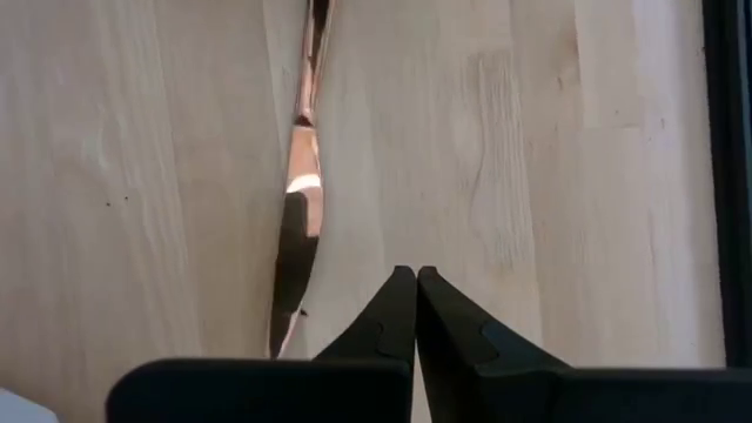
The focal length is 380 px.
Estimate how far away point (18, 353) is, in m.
0.156
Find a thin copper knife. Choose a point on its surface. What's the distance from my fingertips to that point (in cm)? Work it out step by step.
Where the fingertips would meet: pixel (414, 278), depth: about 10.9 cm
Thin copper knife: pixel (303, 193), depth: about 18.9 cm
Forward = object depth - fingertip depth = 18.9 - 10.9 = 8.0 cm
Right of the fingertips: about -4.7 cm
Down from the fingertips: about -2.9 cm
Total distance = sqrt(forward^2 + right^2 + down^2) = sqrt(8.0^2 + (-4.7)^2 + (-2.9)^2) = 9.7 cm
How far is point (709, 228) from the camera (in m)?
0.271
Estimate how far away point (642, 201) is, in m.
0.253
